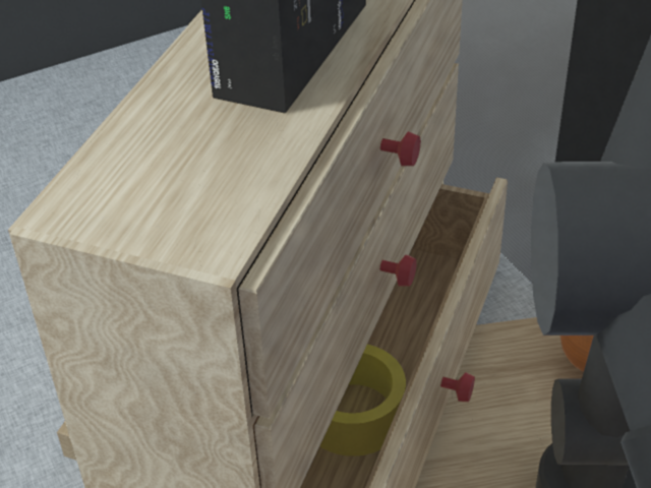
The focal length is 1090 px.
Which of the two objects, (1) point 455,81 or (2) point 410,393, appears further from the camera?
(1) point 455,81

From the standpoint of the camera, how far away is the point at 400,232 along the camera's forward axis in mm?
982

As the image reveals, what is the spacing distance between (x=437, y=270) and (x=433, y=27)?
0.347 meters

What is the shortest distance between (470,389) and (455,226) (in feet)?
0.811

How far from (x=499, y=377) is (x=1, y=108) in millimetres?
800

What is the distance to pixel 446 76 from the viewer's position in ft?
3.361

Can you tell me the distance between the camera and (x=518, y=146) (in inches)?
108.79

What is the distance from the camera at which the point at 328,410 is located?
87.3 cm

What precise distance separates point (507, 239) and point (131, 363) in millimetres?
1862

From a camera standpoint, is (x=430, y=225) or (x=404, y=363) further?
(x=430, y=225)

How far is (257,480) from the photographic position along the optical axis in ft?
2.534

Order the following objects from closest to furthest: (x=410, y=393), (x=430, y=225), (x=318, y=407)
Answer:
(x=318, y=407) < (x=410, y=393) < (x=430, y=225)

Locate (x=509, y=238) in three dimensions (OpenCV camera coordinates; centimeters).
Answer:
(42.1, -1.3, 250.6)

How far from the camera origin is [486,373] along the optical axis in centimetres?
110.5

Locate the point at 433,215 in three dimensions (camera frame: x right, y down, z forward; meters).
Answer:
(0.118, -0.032, 1.190)

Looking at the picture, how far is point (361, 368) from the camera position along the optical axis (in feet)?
3.506

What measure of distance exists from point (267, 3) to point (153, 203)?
152 millimetres

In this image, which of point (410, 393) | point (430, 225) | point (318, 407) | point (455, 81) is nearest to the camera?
point (318, 407)

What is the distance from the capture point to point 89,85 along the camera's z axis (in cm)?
152.4

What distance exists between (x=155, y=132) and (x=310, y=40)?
0.427 feet

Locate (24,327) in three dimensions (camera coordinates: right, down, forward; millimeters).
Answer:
(-325, 91, 1173)

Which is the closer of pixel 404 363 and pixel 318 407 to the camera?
pixel 318 407

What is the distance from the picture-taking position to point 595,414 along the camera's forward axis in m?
0.873
